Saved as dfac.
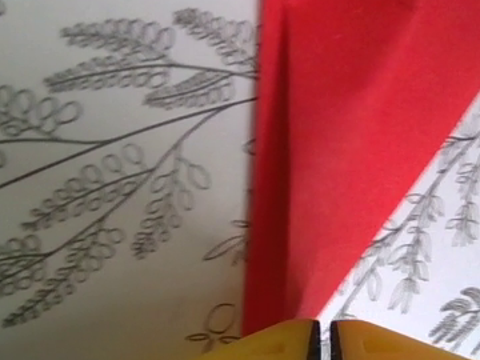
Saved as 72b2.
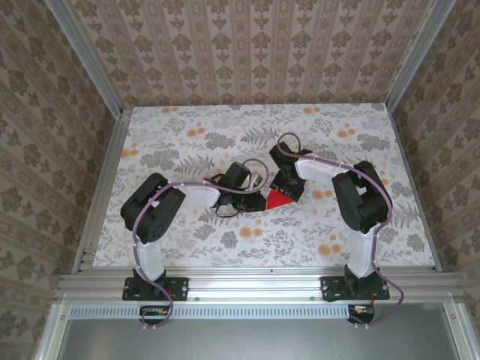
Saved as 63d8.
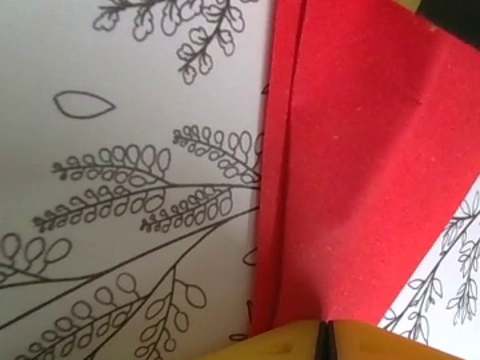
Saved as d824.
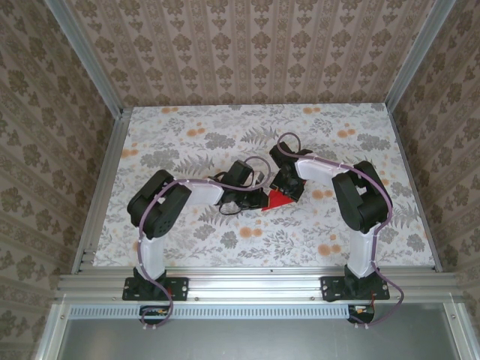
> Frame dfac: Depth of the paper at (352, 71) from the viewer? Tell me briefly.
I'd say 3.7 in.
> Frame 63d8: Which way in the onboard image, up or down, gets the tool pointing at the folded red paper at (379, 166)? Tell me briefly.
Up.
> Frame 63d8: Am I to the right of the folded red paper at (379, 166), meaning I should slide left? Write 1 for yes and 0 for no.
0
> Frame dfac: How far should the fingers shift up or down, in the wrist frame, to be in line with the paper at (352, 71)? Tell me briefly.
Looks like 1.7 in up.
